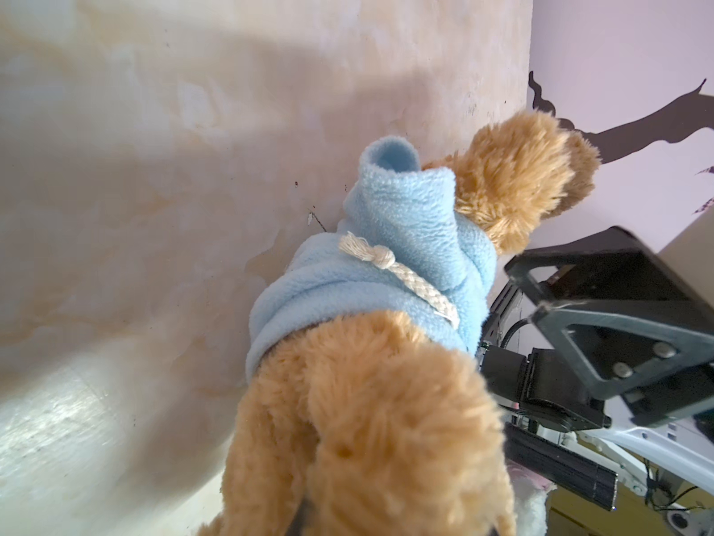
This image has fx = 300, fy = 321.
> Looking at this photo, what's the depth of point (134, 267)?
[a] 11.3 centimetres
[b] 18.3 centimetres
a
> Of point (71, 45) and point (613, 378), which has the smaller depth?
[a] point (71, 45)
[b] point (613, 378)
a
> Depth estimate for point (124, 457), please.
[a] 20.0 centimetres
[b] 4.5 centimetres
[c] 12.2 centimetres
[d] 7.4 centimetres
c
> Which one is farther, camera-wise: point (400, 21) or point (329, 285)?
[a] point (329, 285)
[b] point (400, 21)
b
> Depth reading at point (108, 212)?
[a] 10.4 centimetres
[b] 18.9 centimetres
a
